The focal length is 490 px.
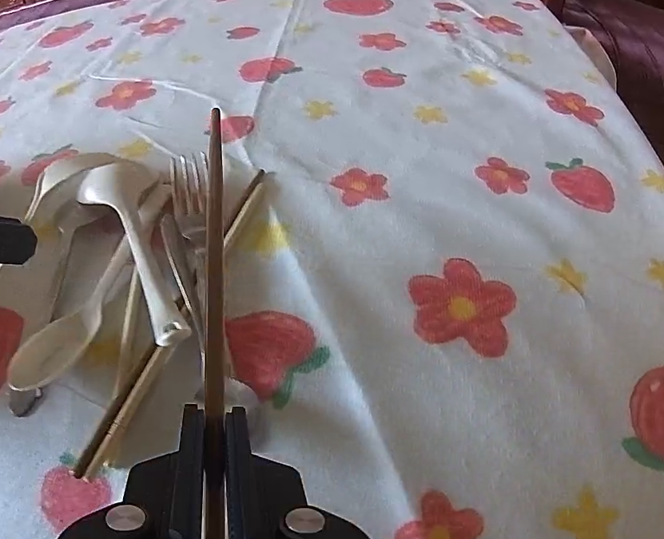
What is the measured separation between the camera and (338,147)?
0.320 meters

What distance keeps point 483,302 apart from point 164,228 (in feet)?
0.562

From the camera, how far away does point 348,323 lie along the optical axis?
0.752 feet

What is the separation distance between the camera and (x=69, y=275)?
0.826 feet

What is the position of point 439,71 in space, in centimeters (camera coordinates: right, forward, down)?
(9.8, 39.2, -16.7)

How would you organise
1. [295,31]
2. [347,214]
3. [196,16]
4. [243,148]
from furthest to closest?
[196,16] → [295,31] → [243,148] → [347,214]

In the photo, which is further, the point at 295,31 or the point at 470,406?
the point at 295,31

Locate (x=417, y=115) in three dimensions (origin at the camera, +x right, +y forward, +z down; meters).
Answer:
(0.066, 0.346, -0.111)

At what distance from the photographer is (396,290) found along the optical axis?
0.242 metres

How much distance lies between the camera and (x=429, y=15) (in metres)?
0.486

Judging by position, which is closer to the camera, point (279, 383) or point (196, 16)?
point (279, 383)

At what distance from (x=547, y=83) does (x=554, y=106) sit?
0.146 feet

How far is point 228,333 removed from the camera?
0.742 feet

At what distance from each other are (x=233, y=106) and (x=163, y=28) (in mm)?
234

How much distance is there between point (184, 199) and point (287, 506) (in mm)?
233

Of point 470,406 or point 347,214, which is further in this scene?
point 347,214

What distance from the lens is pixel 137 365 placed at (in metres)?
0.210

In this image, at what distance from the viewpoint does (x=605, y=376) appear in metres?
0.208

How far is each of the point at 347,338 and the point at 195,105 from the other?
24.2 cm

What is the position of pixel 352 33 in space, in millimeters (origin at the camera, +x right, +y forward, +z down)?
(31, 448, -230)

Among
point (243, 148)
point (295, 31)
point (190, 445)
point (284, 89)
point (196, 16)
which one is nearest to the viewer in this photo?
point (190, 445)

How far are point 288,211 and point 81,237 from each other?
127 millimetres

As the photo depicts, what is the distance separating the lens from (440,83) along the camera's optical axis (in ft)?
1.244
